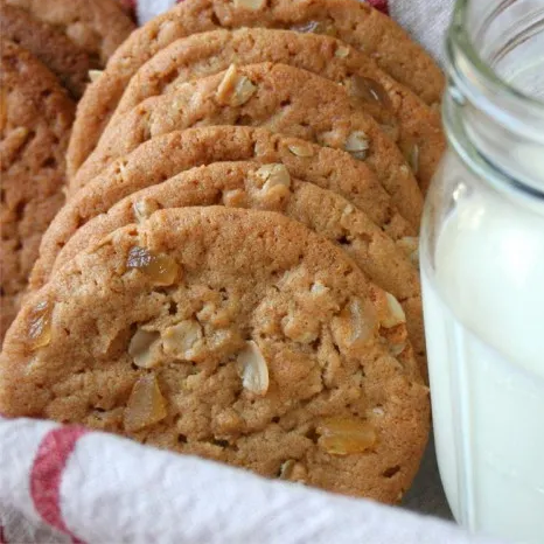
Q1. how far away is the cookie at (220, 151) from the spot at (155, 308)
In cm, please.
A1. 4.1 centimeters.

Q2. Seen from the camera, which is farther off, the spot at (492, 385) or the spot at (111, 143)?
A2. The spot at (111, 143).

Q3. Say the depth of the cookie at (220, 151). In cm, please.
A3. 39.9 centimeters.

Q4. Depth of the spot at (361, 337) from the viewer, in cm?
A4. 38.2 centimeters.

